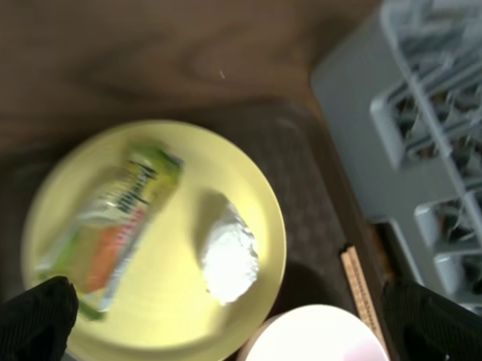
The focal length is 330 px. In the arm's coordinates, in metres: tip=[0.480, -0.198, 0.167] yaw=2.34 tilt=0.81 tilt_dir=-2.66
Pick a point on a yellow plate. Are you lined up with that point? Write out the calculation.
Yellow plate: pixel (167, 324)
Going straight down, the gripper lands at: (163, 288)
Error right in the picture ≈ 0.005 m
Error up in the picture ≈ -0.024 m
Picture right, in the arm's axes = (cos(yaw), sin(yaw)) = (cos(2.34), sin(2.34)) = (-0.696, 0.718)
Picture up, in the arm's axes = (-sin(yaw), cos(yaw)) = (-0.718, -0.696)
Move = error right * picture right + error up * picture up = 0.005 * (-0.696, 0.718) + (-0.024) * (-0.718, -0.696) = (0.014, 0.020) m
New position = tip + move = (0.480, -0.198) + (0.014, 0.020) = (0.494, -0.178) m
Length of the move = sqrt(0.014^2 + 0.020^2) = 0.024 m
Lined up (within 0.02 m)? 0.024 >= 0.02, so no
